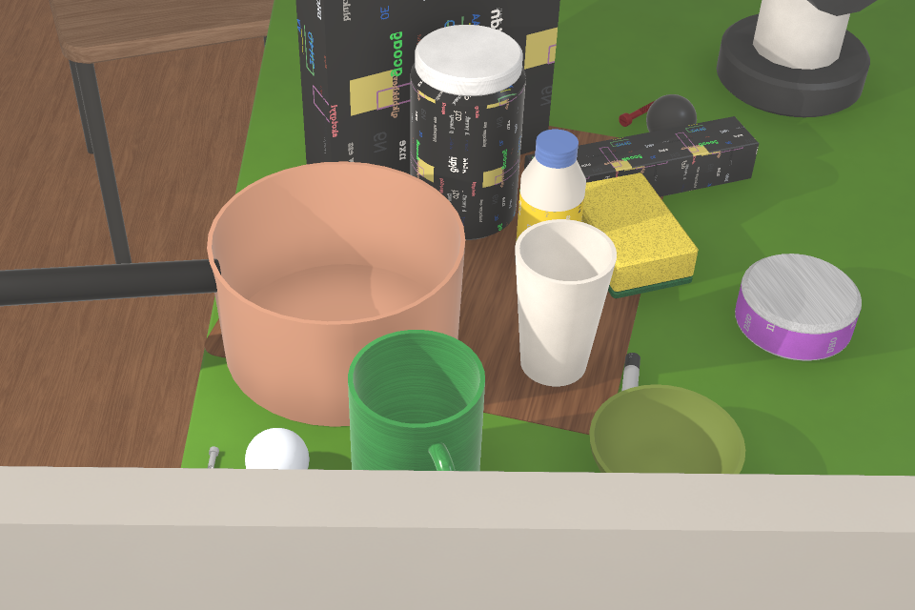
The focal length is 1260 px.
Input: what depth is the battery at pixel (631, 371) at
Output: 86.7 cm
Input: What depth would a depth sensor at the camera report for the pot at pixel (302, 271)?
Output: 94.5 cm
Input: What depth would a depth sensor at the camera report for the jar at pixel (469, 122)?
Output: 90.3 cm
